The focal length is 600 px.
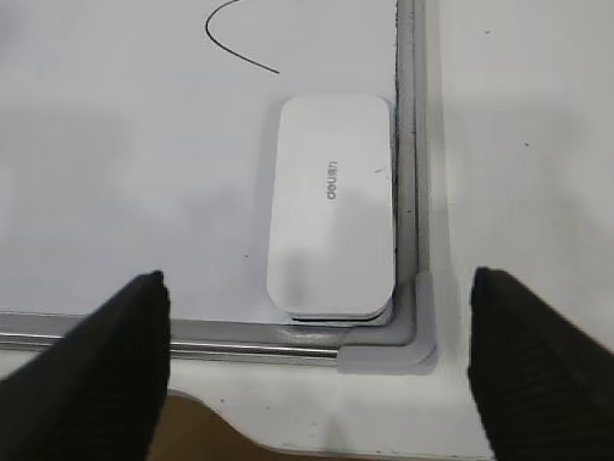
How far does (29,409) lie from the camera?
0.247 ft

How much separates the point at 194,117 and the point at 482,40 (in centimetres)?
19.1

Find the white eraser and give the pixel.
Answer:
(332, 205)

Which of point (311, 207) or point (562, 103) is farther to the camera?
point (562, 103)

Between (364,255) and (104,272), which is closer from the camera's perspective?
(364,255)

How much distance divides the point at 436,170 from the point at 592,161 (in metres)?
0.09

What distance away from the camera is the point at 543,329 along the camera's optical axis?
92 millimetres

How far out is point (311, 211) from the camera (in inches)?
11.32

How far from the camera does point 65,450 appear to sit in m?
0.08

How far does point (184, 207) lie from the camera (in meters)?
0.33

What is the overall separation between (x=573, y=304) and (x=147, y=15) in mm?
323

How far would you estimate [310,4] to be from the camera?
0.40 m

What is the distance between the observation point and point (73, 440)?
7.9 cm

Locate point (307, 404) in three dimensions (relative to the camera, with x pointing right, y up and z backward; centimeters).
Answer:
(0.0, -8.1, -28.8)

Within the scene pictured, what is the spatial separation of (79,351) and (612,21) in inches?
15.77

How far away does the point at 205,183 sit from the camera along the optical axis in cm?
34.0

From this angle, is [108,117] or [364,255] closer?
[364,255]

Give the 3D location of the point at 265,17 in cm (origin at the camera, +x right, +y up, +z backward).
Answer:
(-2.8, 14.4, -39.8)
